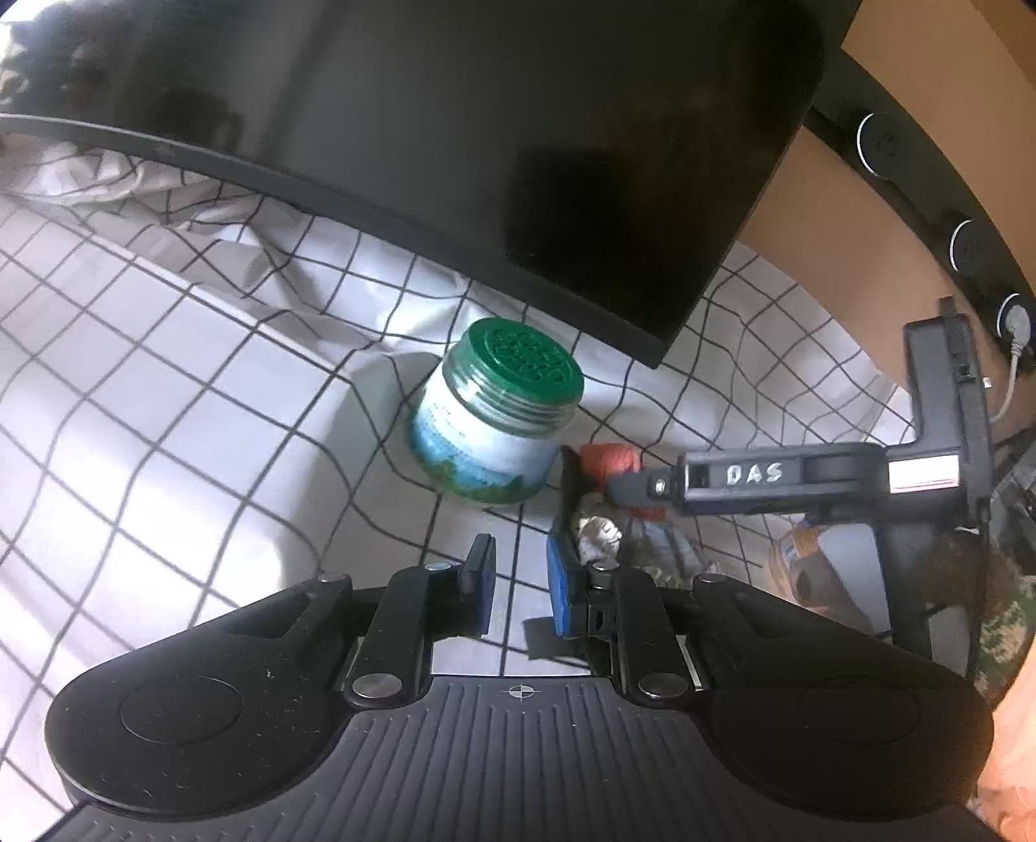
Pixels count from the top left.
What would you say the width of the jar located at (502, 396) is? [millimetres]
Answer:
roughly 71 mm
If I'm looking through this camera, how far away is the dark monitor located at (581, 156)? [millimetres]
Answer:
roughly 222 mm
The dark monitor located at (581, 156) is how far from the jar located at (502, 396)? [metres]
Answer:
roughly 0.133 m
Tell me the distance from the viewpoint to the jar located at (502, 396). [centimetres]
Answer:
roughly 21.4 cm
